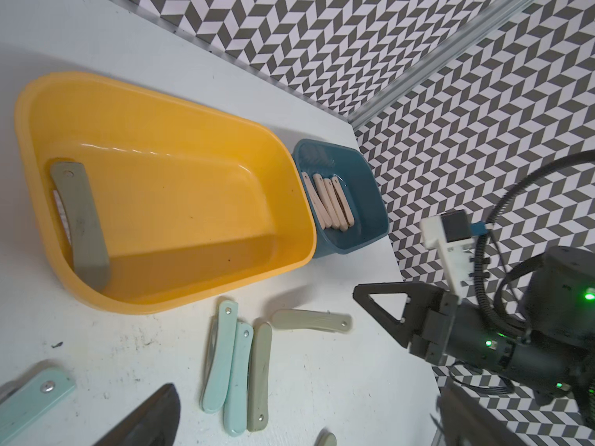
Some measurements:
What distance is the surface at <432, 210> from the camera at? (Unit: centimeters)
68.7cm
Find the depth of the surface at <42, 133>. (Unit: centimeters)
19.6cm
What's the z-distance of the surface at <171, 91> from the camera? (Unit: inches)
12.8in
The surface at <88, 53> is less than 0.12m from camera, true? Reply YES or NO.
NO
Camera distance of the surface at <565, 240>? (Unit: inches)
21.1in
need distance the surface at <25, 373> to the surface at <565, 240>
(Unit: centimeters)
80.7cm
